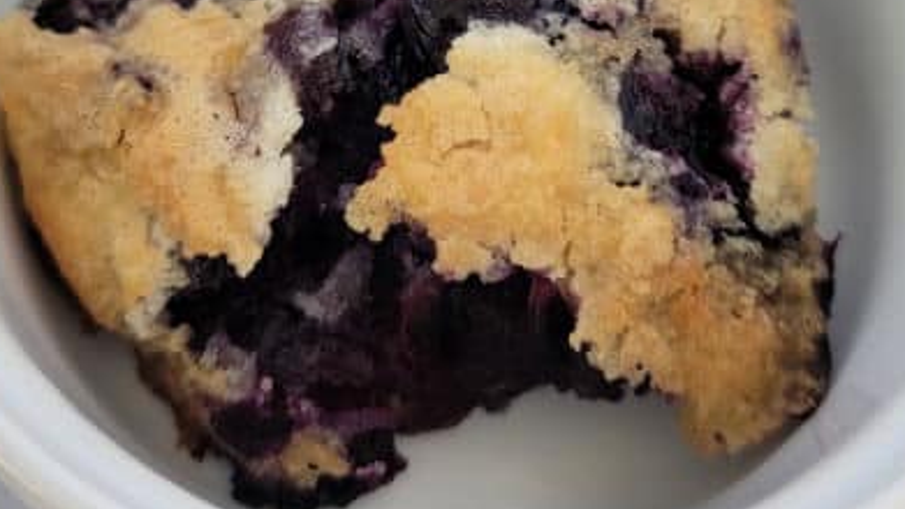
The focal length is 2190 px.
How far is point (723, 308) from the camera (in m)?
0.177
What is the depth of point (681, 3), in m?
0.188
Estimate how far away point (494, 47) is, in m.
0.180
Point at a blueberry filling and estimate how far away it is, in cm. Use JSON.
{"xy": [364, 352], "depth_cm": 17.9}
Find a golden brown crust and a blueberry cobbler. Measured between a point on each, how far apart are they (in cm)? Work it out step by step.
Golden brown crust: pixel (593, 234), depth ≈ 17.5 cm
Blueberry cobbler: pixel (440, 160), depth ≈ 17.5 cm
Offset in the image plane ≈ 1.3 cm
Depth offset = 17.5 − 17.5 = 0.0 cm
Straight-line distance = √(offset in the image plane² + depth offset²) = √(1.3² + 0.0²) = 1.3 cm
